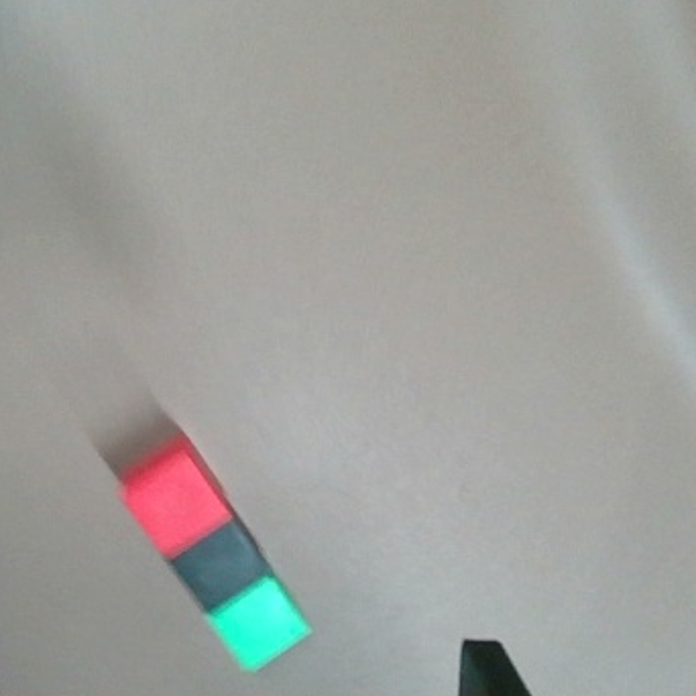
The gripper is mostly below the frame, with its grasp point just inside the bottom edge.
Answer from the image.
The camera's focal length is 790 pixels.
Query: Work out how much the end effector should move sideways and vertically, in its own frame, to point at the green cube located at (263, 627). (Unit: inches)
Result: Right: 0.1 in, down: 2.8 in
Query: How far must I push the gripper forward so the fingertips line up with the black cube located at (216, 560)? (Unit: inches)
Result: 8.0 in
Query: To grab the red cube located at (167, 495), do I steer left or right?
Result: Left
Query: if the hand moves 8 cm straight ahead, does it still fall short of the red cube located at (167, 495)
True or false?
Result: True
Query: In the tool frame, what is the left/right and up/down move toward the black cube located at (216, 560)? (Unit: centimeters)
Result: Left: 1.9 cm, down: 3.6 cm
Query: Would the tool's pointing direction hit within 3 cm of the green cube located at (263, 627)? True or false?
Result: False
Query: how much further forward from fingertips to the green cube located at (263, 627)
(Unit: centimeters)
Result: 21.1 cm
